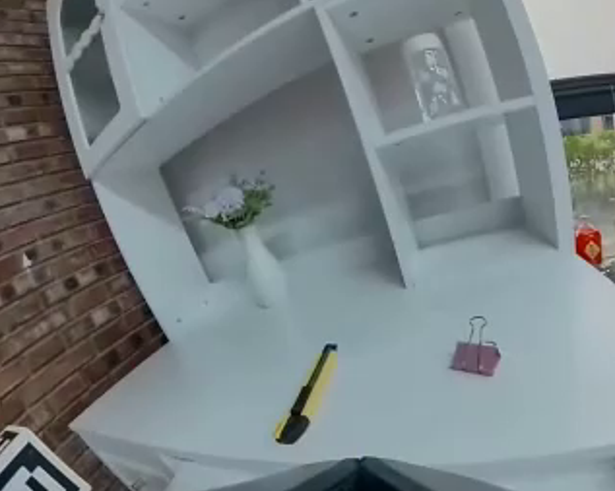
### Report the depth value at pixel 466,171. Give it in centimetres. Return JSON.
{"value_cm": 68.5}

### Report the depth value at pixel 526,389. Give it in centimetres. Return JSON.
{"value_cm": 17.6}

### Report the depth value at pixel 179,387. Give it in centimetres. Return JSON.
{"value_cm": 47.2}

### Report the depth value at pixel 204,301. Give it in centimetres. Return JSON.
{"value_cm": 96.4}

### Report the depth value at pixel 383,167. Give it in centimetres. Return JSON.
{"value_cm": 47.4}

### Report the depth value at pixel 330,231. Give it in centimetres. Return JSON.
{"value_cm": 86.5}

